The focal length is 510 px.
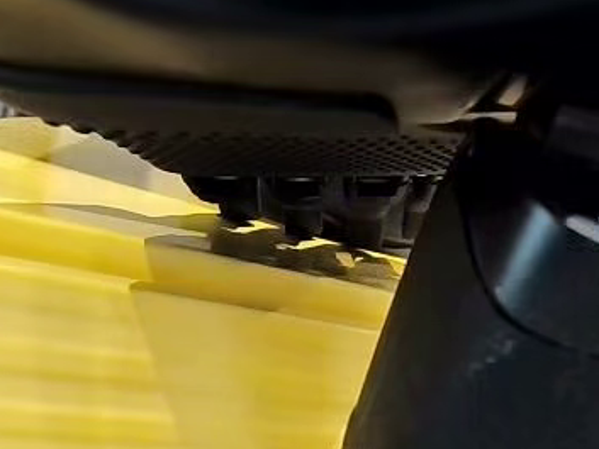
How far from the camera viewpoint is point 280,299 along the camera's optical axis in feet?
0.354

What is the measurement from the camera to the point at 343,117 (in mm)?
64

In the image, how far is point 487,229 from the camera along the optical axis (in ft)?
0.200

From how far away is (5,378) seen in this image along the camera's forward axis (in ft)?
0.339

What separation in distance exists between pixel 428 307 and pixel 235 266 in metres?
0.048

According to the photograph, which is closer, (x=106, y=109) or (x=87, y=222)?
(x=106, y=109)

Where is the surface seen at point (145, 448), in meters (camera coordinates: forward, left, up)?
(0.106, 0.032, -0.047)

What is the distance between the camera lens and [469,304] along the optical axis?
0.064 meters

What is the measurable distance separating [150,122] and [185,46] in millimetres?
14

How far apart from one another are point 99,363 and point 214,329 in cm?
2.3

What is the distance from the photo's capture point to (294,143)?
0.077 meters

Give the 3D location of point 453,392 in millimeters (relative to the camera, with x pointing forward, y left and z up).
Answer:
(67, -21, -23)

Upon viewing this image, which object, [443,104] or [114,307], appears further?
[114,307]

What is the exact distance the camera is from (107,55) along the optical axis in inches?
2.39

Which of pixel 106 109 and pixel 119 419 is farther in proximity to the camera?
pixel 119 419

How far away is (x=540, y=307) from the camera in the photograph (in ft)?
0.193

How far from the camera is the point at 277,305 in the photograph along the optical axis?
0.355ft

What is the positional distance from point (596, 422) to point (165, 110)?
6.7 centimetres

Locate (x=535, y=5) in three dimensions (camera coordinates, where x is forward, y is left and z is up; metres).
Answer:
(0.050, -0.023, 0.021)

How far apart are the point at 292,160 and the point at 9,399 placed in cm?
7.5

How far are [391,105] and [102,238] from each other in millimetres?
68
